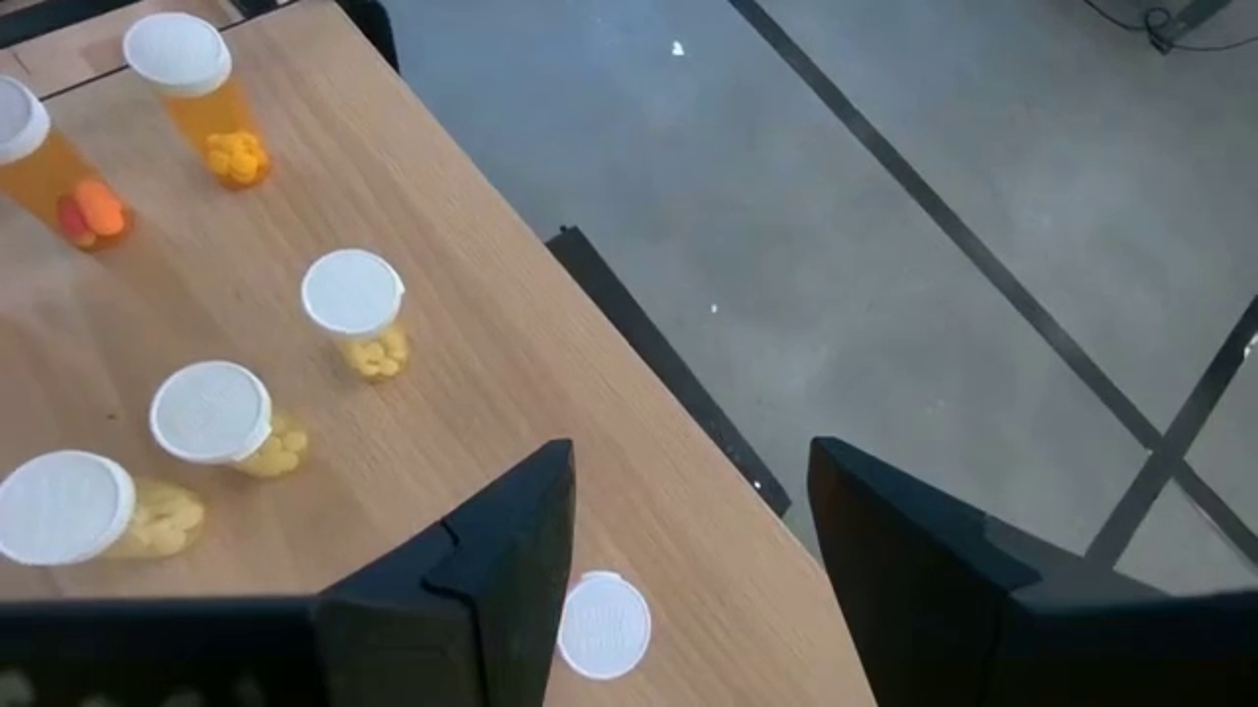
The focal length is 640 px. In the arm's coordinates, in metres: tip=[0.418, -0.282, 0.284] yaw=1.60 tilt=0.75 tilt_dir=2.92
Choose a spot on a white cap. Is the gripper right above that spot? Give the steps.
White cap: at (67, 493)
Going straight down, the gripper lands at: (585, 534)
Offset right in the image ≈ -0.133 m
Offset up in the image ≈ 0.000 m
Image right, in the arm's axes = (cos(yaw), sin(yaw)) = (cos(1.60), sin(1.60)) = (-0.029, 1.000)
Image up, in the arm's axes = (-sin(yaw), cos(yaw)) = (-1.000, -0.029)
Move = offset right × image right + offset up × image up = -0.133 × (-0.029, 1.000) + 0.000 × (-1.000, -0.029) = (0.004, -0.133) m
New position = tip + move = (0.418, -0.282) + (0.004, -0.133) = (0.422, -0.415) m
Length of the move = √(0.004² + (-0.133)²) = 0.133 m
Lined up (within 0.02 m)? 0.133 ≥ 0.02, so no
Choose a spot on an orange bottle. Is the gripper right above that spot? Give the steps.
Orange bottle: at (50, 179)
Going straight down, the gripper lands at: (585, 534)
Offset right in the image ≈ -0.174 m
Offset up in the image ≈ 0.095 m
Image right, in the arm's axes = (cos(yaw), sin(yaw)) = (cos(1.60), sin(1.60)) = (-0.029, 1.000)
Image up, in the arm's axes = (-sin(yaw), cos(yaw)) = (-1.000, -0.029)
Move = offset right × image right + offset up × image up = -0.174 × (-0.029, 1.000) + 0.095 × (-1.000, -0.029) = (-0.090, -0.177) m
New position = tip + move = (0.418, -0.282) + (-0.090, -0.177) = (0.328, -0.459) m
Length of the move = √((-0.090)² + (-0.177)²) = 0.199 m
Lined up (within 0.02 m)? 0.199 ≥ 0.02, so no
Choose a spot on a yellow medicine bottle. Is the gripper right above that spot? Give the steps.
Yellow medicine bottle: at (177, 52)
Going straight down, the gripper lands at: (585, 534)
Offset right in the image ≈ -0.138 m
Offset up in the image ≈ 0.130 m
Image right, in the arm's axes = (cos(yaw), sin(yaw)) = (cos(1.60), sin(1.60)) = (-0.029, 1.000)
Image up, in the arm's axes = (-sin(yaw), cos(yaw)) = (-1.000, -0.029)
Move = offset right × image right + offset up × image up = -0.138 × (-0.029, 1.000) + 0.130 × (-1.000, -0.029) = (-0.126, -0.142) m
New position = tip + move = (0.418, -0.282) + (-0.126, -0.142) = (0.292, -0.424) m
Length of the move = √((-0.126)² + (-0.142)²) = 0.190 m
Lined up (within 0.02 m)? 0.190 ≥ 0.02, so no
